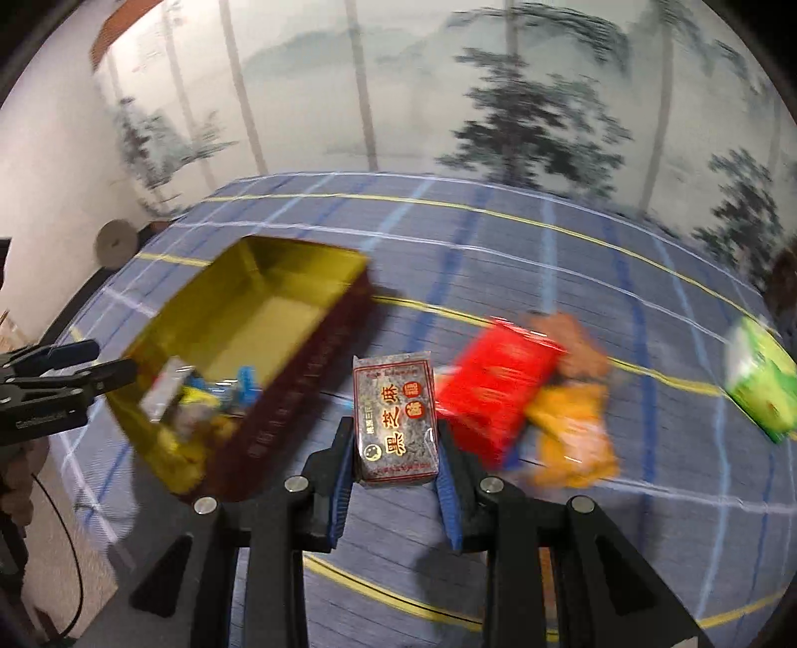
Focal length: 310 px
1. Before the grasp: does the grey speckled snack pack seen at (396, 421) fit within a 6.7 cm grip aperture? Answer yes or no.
yes
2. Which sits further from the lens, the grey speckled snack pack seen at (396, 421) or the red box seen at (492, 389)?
red box
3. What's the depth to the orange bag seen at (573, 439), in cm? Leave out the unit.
15.2
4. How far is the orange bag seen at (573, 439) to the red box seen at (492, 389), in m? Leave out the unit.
0.060
